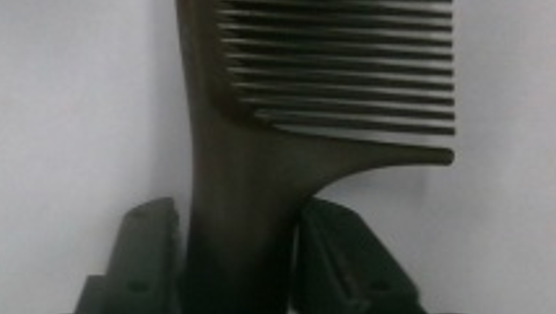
(1) In this picture, how far from the camera is the comb at pixel column 307, row 42 in inches?
Solution: 3.6 inches.
(2) Can you tell how far the point at column 450, row 154 is from the camera in inches?
Solution: 3.9 inches.
(3) What distance is the point at column 229, row 281 from the camera at in inches?
Solution: 3.5 inches.
